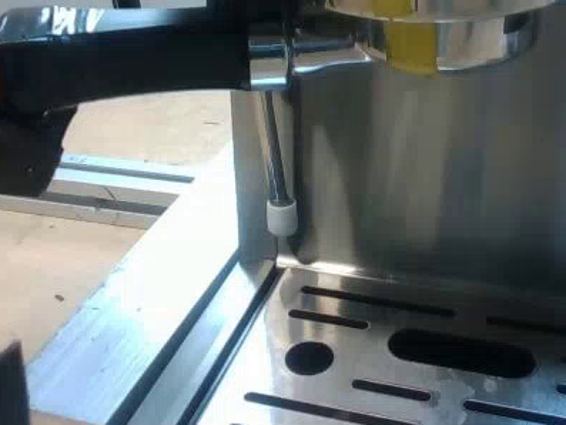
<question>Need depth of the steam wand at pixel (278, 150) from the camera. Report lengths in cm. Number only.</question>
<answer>35.8</answer>
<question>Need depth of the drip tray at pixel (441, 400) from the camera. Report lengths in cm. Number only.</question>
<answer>31.2</answer>
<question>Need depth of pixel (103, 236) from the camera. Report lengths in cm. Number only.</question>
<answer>53.6</answer>
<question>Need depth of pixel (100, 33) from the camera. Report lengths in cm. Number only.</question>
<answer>25.1</answer>
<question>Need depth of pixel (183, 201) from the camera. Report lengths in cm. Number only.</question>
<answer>45.8</answer>
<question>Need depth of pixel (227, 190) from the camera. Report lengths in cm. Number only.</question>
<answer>46.4</answer>
